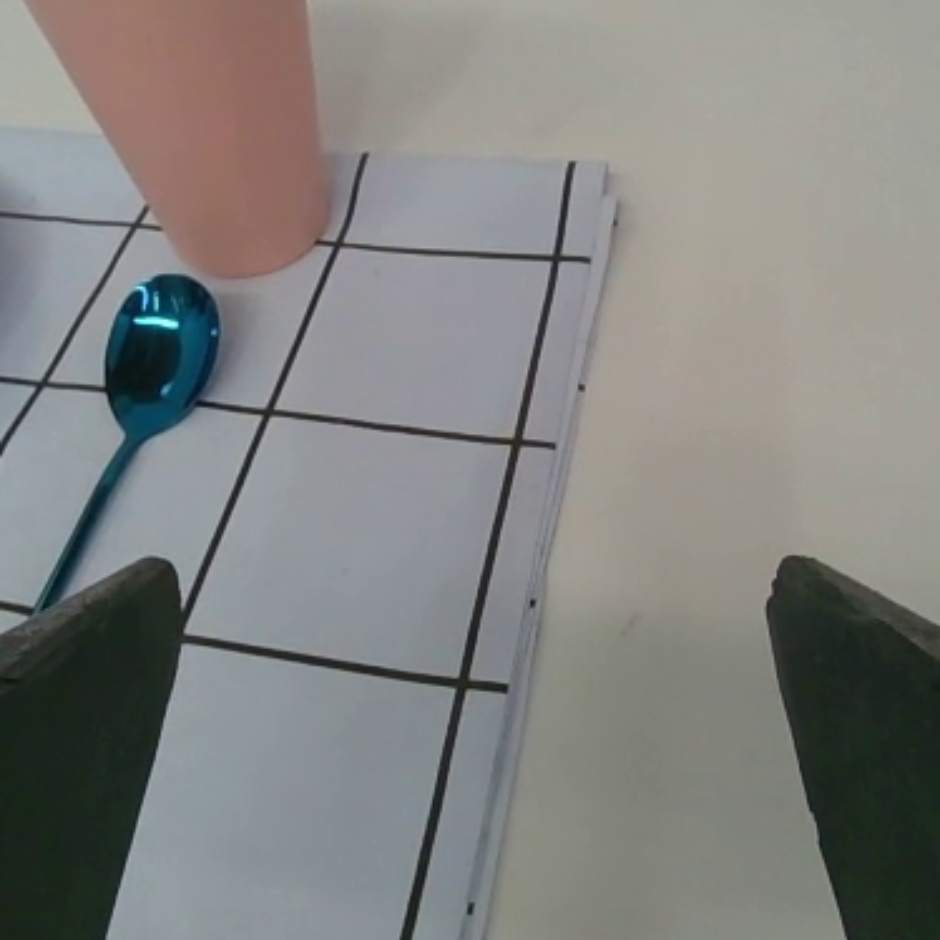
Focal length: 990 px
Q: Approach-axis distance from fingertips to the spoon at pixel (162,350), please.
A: 15 centimeters.
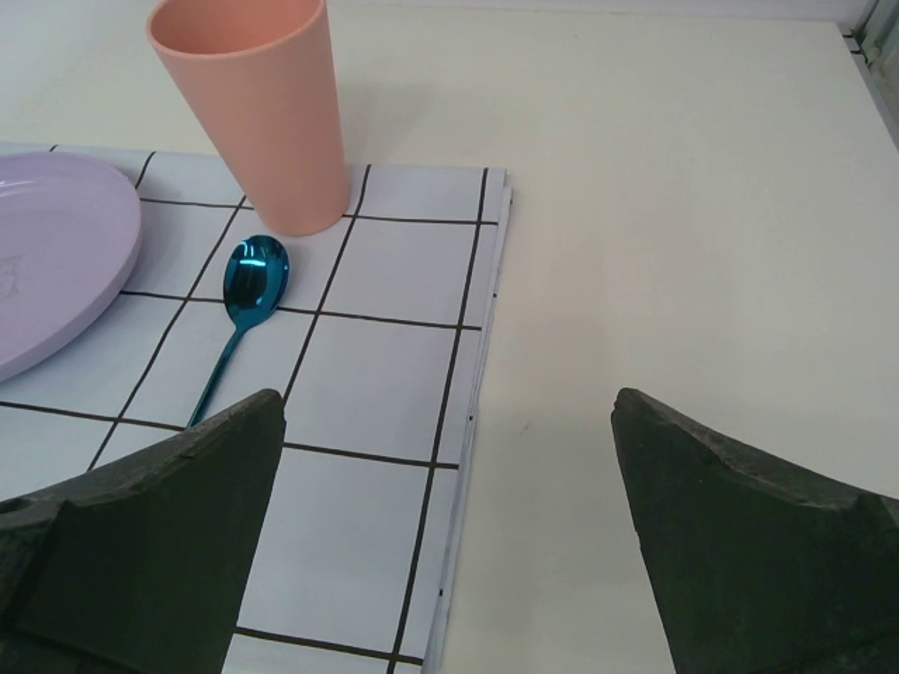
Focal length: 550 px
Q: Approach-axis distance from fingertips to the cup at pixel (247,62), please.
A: 17 centimeters.
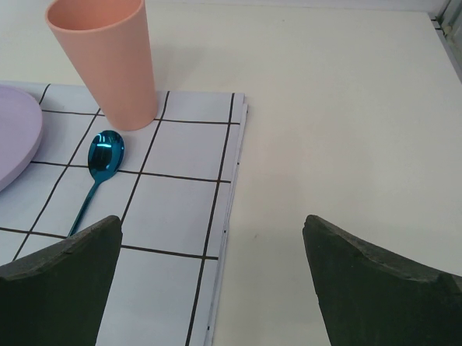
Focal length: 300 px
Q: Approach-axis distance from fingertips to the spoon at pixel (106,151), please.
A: 14 centimeters.
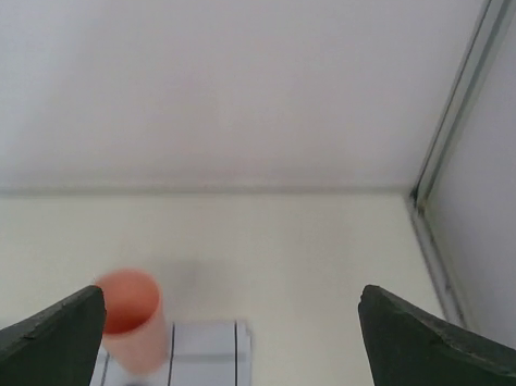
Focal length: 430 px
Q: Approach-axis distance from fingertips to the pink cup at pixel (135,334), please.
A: 12 centimeters.
